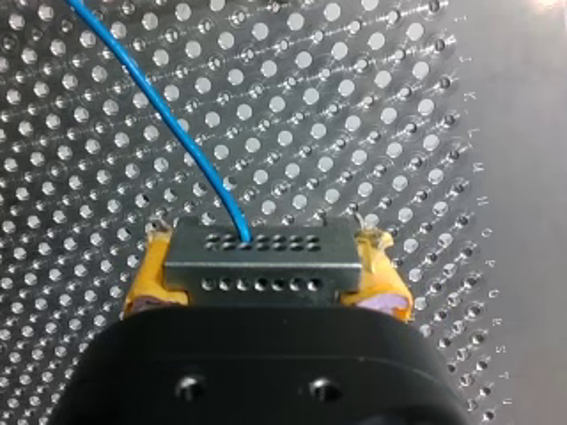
which of the perforated table at pixel (x=20, y=220) and the surface at (x=380, y=119) does the camera see from farther away
Answer: Depth comparison of the perforated table at pixel (x=20, y=220) and the surface at (x=380, y=119): the farther is the perforated table at pixel (x=20, y=220).
which of the surface at (x=505, y=52) and the surface at (x=557, y=401) does the camera see from farther away
Answer: Depth comparison of the surface at (x=505, y=52) and the surface at (x=557, y=401): the farther is the surface at (x=557, y=401).
Camera distance of the surface at (x=61, y=261)?
Answer: The surface at (x=61, y=261) appears at a camera distance of 36.3 cm.
If you measured straight from the perforated table at pixel (x=20, y=220) to the surface at (x=380, y=119) with a ruler, what would you get?
Answer: The distance separating the perforated table at pixel (x=20, y=220) and the surface at (x=380, y=119) is roughly 24.7 cm.
